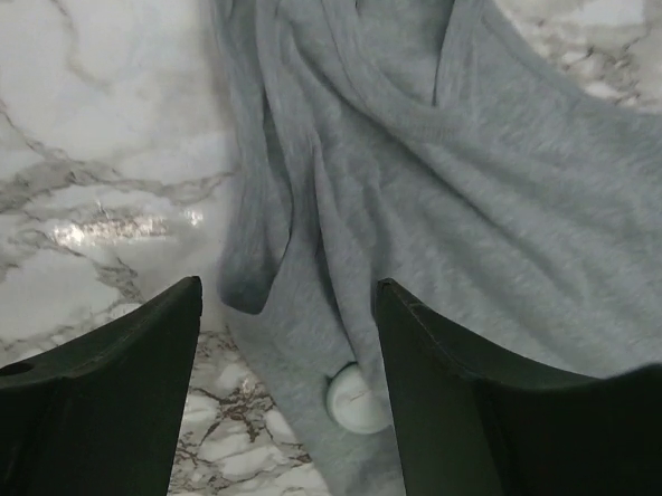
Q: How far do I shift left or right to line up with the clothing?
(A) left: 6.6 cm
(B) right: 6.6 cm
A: B
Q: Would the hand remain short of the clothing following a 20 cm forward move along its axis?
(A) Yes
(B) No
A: B
